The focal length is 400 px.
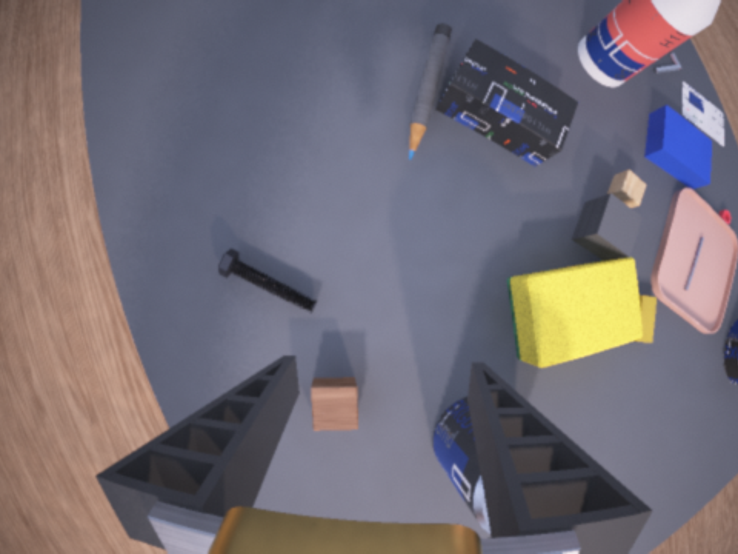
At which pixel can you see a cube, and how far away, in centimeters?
(334, 403), 27.1 centimeters

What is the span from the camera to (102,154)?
29.2cm

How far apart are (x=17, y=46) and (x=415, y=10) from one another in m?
1.686

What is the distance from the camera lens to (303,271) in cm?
30.4

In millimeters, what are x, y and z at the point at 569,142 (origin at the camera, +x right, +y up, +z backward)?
(185, 126, -327)

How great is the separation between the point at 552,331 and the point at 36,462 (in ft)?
5.054

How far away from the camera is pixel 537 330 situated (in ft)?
0.906

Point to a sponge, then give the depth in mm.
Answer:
(574, 311), 279 mm

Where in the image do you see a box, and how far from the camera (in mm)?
(508, 105), 273 mm

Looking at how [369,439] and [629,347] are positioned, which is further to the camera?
[629,347]

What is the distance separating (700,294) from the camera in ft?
1.096

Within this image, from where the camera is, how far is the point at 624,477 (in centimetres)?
32.3

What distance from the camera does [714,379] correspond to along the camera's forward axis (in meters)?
0.337

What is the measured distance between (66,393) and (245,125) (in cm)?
115.5

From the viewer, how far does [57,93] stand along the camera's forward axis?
0.979 m

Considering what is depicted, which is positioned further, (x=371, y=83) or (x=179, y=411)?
(x=371, y=83)

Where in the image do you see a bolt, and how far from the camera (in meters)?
[262, 280], 0.288 meters

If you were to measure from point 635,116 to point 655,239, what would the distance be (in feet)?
0.441

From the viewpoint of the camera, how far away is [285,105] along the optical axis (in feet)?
1.007

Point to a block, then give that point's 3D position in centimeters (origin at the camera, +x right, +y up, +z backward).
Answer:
[608, 228], at (19.3, 4.0, -28.5)

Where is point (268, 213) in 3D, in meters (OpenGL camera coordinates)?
(-0.078, 0.049, -0.303)

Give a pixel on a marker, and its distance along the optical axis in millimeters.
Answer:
[429, 85], 302 millimeters
